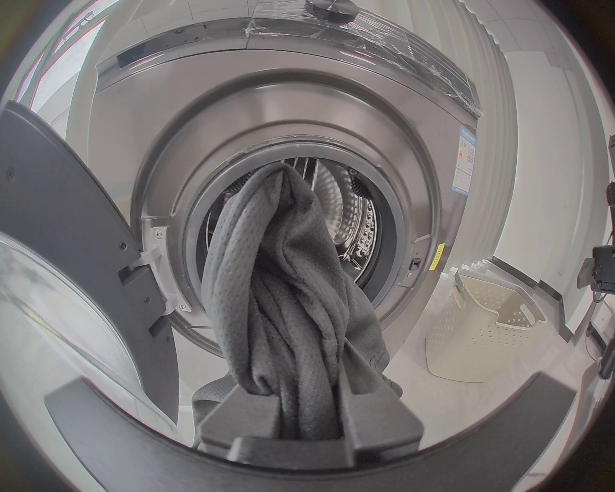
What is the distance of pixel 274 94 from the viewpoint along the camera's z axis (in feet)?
0.409

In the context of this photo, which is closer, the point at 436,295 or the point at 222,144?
the point at 222,144

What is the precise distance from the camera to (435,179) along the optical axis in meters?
0.193

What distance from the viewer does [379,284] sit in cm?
27.3

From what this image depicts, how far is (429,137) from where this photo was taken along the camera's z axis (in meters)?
0.165

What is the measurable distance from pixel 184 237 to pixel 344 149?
201mm

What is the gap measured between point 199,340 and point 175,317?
0.063 meters

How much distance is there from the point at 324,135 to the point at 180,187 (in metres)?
0.161

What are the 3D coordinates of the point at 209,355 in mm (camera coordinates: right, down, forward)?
(-176, 199, 242)

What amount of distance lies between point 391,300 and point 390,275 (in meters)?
0.062

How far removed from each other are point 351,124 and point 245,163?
119 millimetres

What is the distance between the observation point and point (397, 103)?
141mm

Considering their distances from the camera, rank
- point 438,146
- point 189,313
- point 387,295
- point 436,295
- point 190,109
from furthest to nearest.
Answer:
point 436,295
point 387,295
point 189,313
point 438,146
point 190,109

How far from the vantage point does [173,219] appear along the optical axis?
15.3 cm

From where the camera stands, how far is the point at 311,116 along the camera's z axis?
0.465ft

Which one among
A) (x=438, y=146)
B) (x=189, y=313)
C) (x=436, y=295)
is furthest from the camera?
(x=436, y=295)

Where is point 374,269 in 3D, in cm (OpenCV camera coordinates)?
(12.4, 4.4, 29.1)

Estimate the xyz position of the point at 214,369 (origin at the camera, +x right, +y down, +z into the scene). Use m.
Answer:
(-0.187, 0.250, 0.261)

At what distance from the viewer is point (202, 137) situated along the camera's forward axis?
128 mm

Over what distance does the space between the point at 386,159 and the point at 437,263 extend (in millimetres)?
223

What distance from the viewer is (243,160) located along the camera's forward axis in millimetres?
145

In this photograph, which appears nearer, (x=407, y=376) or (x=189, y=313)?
(x=189, y=313)
